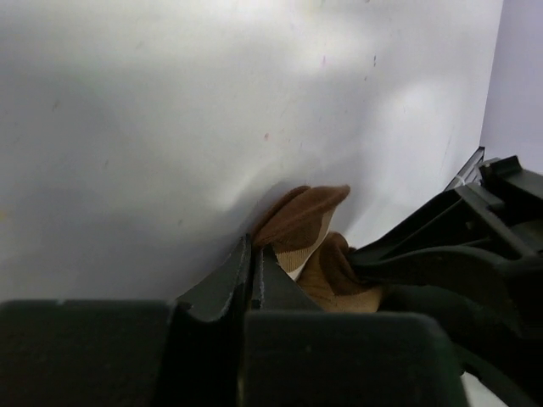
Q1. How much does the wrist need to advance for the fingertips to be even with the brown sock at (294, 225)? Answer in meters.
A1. ~0.010 m

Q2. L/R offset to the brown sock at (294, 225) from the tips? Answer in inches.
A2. Right by 0.7 in

